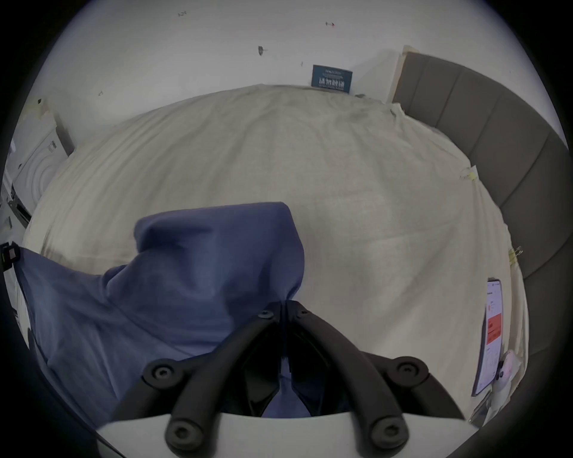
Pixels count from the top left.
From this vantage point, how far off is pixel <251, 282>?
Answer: 12.7 centimetres, roughly.
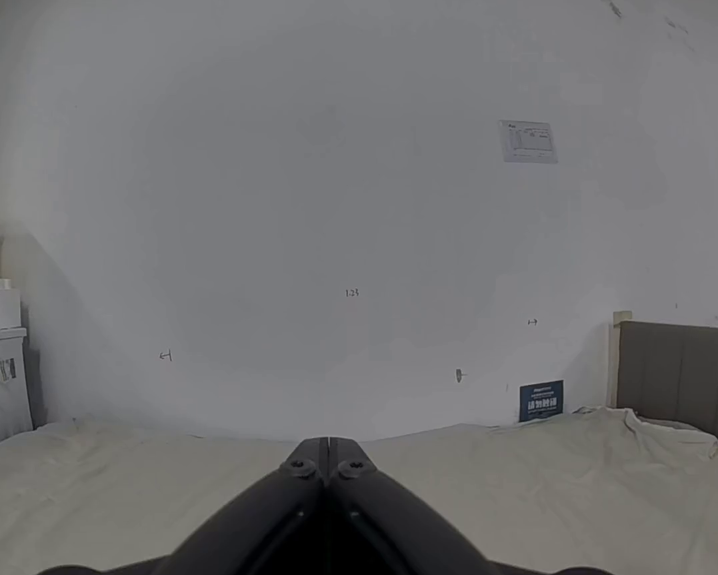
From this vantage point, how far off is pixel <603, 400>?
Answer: 120.4 centimetres, roughly.
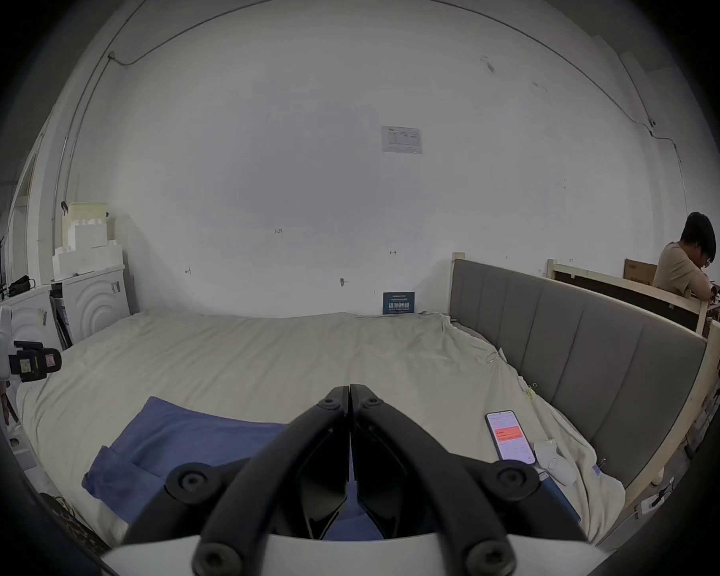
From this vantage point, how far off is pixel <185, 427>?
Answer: 34.9 centimetres, roughly.
